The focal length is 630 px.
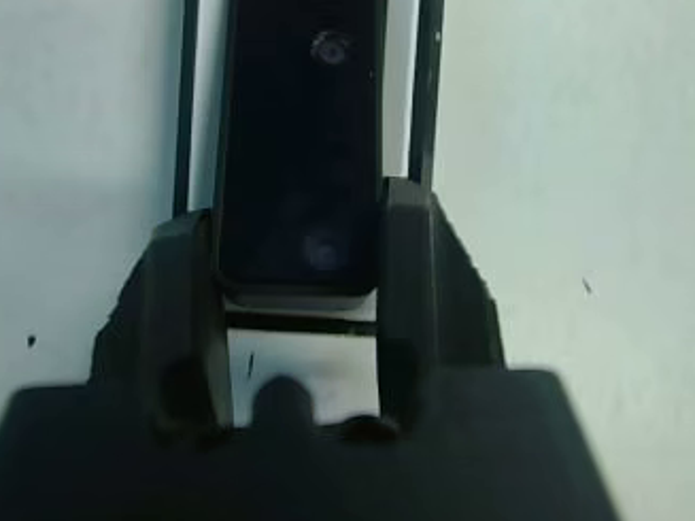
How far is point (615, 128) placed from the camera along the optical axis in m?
0.147

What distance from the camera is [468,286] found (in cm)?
8.9

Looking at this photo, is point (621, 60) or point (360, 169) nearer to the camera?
point (360, 169)

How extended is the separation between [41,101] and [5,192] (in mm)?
21

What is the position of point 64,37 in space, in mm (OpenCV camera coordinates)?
(-61, -48, 130)

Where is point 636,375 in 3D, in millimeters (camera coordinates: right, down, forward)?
(65, 26, 149)

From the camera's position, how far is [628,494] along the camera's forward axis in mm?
150

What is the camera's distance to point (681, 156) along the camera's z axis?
14.9 centimetres

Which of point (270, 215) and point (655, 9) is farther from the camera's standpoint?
point (655, 9)

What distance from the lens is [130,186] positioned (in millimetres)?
133

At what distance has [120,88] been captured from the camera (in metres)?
0.132

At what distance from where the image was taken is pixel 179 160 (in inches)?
4.72

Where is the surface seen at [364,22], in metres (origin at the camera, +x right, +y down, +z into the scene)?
(0.003, -0.043, 0.113)

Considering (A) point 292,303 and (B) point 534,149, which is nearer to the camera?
(A) point 292,303

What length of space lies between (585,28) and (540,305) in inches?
2.49

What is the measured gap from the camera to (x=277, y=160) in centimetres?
11.0

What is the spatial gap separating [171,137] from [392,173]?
1.98 inches

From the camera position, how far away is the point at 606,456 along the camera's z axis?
0.149 m

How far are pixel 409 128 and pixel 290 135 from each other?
23 millimetres

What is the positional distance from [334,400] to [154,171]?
0.064 metres

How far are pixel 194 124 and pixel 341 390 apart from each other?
0.066 m
